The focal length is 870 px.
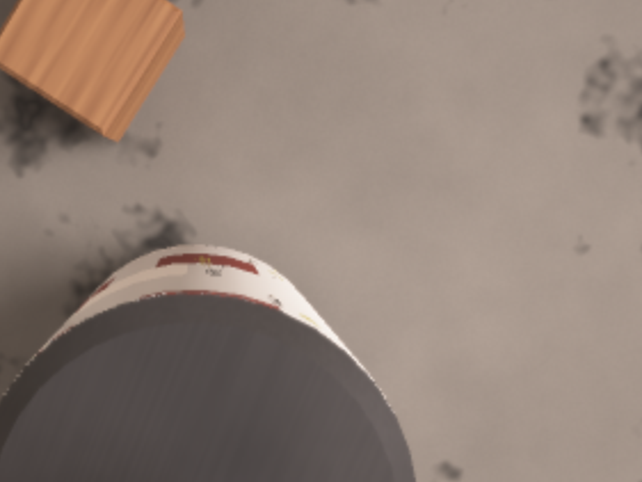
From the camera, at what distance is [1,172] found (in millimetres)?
233

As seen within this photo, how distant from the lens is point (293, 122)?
243 mm

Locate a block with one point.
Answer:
(87, 37)

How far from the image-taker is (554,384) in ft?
0.849

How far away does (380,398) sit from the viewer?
0.465 ft

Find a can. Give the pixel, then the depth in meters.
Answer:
[179, 444], 0.134 meters

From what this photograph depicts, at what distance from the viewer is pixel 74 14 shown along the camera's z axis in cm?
19.5

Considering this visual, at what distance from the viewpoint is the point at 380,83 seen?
9.67 inches

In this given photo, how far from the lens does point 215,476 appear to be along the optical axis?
136 millimetres
